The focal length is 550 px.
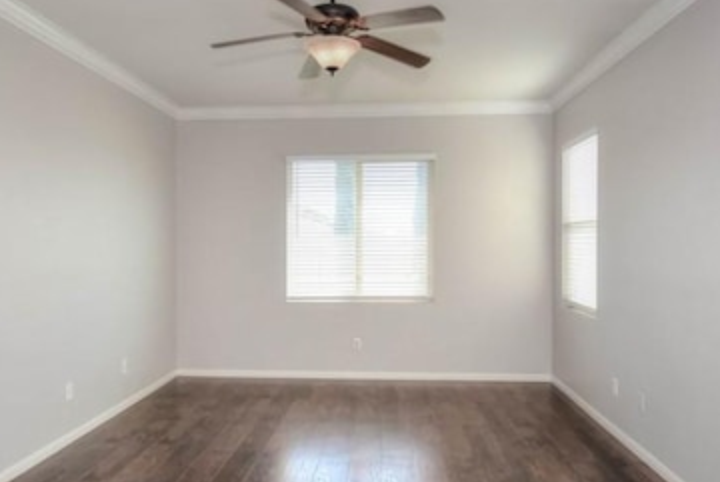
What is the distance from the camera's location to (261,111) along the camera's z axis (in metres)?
5.55

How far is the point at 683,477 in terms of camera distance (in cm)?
299

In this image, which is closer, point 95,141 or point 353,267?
point 95,141

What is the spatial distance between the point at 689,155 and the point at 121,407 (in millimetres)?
4366

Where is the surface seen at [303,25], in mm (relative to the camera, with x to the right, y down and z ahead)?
(-356, -1323, 3410)

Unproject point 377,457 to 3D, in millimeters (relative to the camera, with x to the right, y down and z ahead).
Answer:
(104, 1383, 3487)

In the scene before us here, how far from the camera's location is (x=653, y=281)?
11.1 feet

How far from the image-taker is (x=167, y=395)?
16.1ft

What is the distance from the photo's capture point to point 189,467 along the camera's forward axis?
10.9ft

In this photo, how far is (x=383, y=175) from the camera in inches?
219

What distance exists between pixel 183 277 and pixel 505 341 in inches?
130

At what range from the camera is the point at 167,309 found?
5.35 metres

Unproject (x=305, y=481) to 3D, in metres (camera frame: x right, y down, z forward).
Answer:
(-0.32, 1.38, 3.12)

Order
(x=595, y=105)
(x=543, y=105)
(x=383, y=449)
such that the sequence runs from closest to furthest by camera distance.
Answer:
(x=383, y=449) → (x=595, y=105) → (x=543, y=105)

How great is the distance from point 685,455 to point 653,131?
188 centimetres

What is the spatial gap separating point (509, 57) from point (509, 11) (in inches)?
33.3

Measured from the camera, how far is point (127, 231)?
15.0 ft

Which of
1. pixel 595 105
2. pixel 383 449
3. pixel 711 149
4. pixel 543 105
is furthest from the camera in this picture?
pixel 543 105

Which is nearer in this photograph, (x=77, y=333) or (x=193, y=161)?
(x=77, y=333)

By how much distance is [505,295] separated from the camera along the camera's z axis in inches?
214

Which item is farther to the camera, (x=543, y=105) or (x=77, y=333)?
(x=543, y=105)

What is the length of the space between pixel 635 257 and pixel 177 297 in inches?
164

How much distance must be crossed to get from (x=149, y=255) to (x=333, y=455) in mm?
2609
